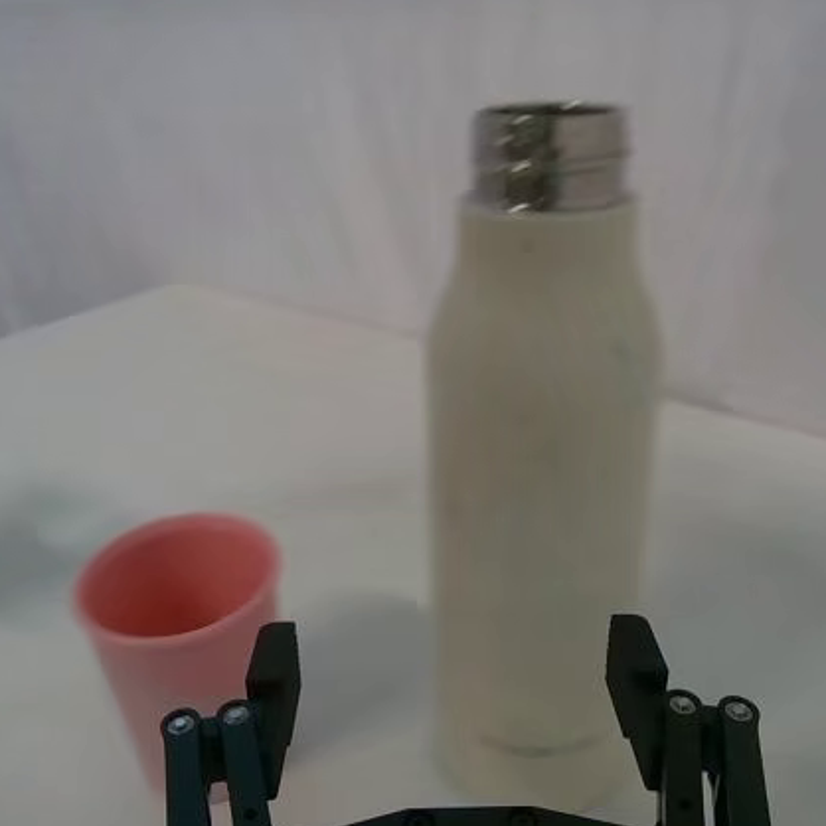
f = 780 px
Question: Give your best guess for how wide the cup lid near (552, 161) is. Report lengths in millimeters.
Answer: 26

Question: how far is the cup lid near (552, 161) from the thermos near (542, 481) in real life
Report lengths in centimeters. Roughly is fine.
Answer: 8

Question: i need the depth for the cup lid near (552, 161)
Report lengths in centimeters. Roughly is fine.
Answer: 18

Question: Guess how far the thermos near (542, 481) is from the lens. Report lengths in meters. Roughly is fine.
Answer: 0.21

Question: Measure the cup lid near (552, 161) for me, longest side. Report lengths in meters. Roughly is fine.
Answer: 0.04

